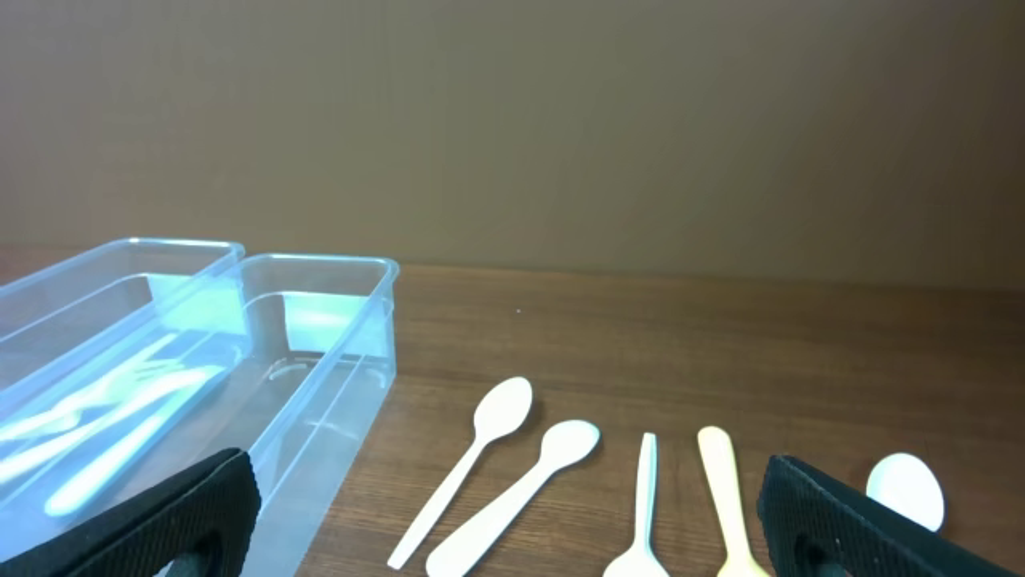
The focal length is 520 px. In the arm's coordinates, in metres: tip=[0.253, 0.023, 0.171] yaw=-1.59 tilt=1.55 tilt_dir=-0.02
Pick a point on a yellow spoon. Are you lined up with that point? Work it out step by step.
Yellow spoon: at (713, 439)
Spot straight below the gripper: below the picture
Gap right in the picture ≈ 0.144 m
Gap up in the picture ≈ 0.214 m
Picture right, in the arm's axes = (cos(yaw), sin(yaw)) = (cos(-1.59), sin(-1.59)) = (-0.019, -1.000)
Picture up, in the arm's axes = (-sin(yaw), cos(yaw)) = (1.000, -0.019)
Move = gap right × picture right + gap up × picture up = 0.144 × (-0.019, -1.000) + 0.214 × (1.000, -0.019) = (0.211, -0.148) m
Target = tip + move = (0.253, 0.023) + (0.211, -0.148) = (0.464, -0.125) m
Distance to move = √(0.211² + (-0.148)²) = 0.258 m
Lined up (within 0.02 m)? 0.258 ≥ 0.02, so no
